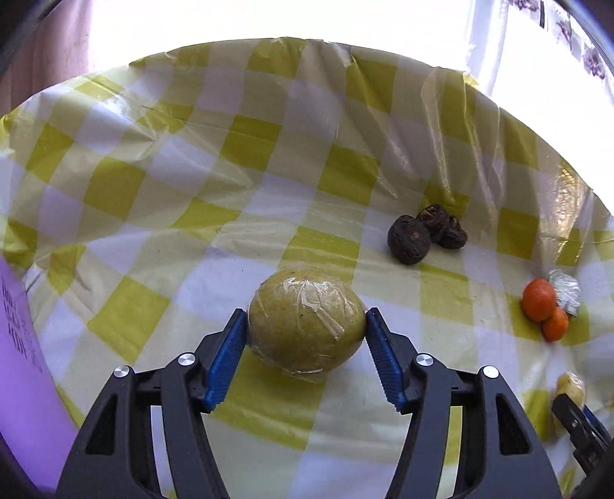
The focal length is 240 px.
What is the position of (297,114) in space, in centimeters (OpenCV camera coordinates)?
(-1.1, -14.4, 21.3)

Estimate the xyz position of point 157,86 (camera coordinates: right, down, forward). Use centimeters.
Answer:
(-19.2, -21.4, 19.6)

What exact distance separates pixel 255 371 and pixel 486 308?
20.3 centimetres

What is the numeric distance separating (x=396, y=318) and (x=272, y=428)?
111mm

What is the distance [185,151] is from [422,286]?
264mm

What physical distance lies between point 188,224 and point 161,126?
0.13m

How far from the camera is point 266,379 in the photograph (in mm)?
120

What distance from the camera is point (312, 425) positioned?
0.341ft

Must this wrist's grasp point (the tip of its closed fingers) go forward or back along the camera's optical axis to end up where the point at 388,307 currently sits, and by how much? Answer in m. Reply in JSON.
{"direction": "forward", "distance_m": 0.033}

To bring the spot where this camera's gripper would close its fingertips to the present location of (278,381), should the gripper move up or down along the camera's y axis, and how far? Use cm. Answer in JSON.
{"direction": "down", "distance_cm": 3.7}

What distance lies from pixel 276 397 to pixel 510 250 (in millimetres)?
295

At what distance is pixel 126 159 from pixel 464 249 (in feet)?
1.20

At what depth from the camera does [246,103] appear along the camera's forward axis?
211 mm

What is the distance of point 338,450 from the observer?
9.4 cm

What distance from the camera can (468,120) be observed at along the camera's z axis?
17.2 centimetres

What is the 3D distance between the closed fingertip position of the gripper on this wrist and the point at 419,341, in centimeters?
8.5

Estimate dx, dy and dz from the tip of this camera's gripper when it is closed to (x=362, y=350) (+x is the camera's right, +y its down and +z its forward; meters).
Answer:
(0.034, 0.026, 0.009)

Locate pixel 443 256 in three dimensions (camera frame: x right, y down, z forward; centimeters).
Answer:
(13.5, 0.1, 21.0)

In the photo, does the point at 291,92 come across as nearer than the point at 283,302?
No

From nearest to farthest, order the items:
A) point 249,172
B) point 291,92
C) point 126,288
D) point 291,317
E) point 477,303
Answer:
point 291,317
point 126,288
point 477,303
point 291,92
point 249,172

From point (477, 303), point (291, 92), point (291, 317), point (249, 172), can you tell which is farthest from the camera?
point (249, 172)

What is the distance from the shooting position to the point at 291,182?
0.24 meters

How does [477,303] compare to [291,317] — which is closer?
[291,317]

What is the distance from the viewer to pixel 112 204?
0.17 metres

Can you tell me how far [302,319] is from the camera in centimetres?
9.6

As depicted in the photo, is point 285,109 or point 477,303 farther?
point 285,109

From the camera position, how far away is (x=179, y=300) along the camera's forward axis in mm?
145
